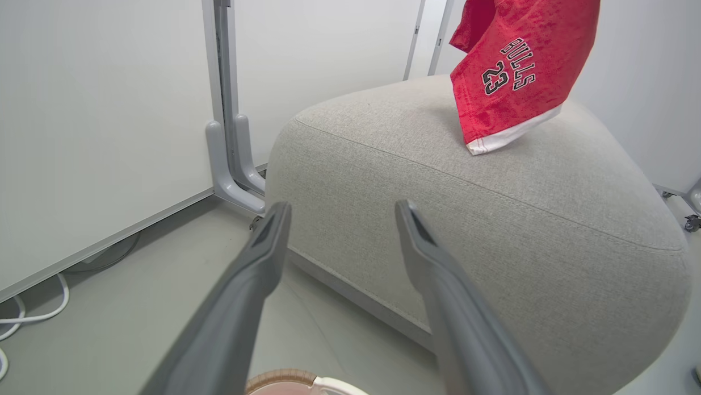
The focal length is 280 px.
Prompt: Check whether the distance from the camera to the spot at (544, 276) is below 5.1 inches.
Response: No.

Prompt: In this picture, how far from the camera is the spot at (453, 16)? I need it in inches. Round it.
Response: The spot at (453, 16) sits about 48 inches away.

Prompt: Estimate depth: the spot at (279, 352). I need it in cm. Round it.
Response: Approximately 46 centimeters.

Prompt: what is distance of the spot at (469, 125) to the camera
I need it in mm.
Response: Maybe 343 millimeters.

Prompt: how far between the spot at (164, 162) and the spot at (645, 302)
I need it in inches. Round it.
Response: Close to 29 inches.

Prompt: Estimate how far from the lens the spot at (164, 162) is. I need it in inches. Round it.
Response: About 22 inches from the camera.

